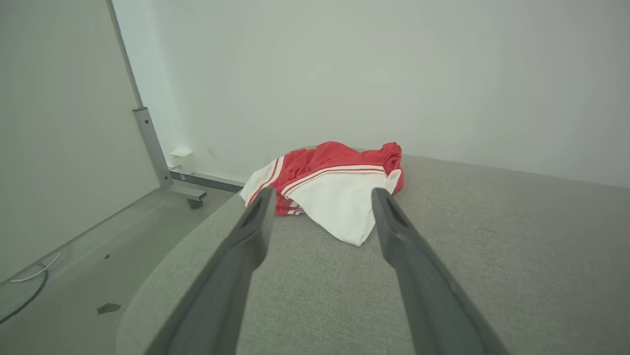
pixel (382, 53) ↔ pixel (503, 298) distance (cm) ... 56.3
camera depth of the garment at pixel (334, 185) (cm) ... 32.7
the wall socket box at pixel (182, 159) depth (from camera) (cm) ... 97.2
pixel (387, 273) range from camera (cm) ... 24.5
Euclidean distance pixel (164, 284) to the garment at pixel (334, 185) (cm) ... 22.7
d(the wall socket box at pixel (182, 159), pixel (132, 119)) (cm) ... 24.6
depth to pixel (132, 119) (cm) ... 76.9
